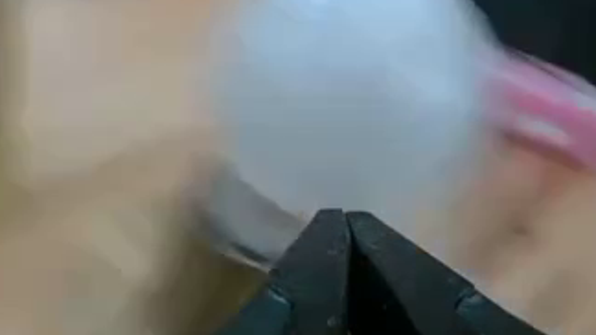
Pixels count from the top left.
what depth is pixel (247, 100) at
13.7 cm.

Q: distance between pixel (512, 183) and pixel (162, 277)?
The distance is about 20.6 cm.

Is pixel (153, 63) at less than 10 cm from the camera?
no

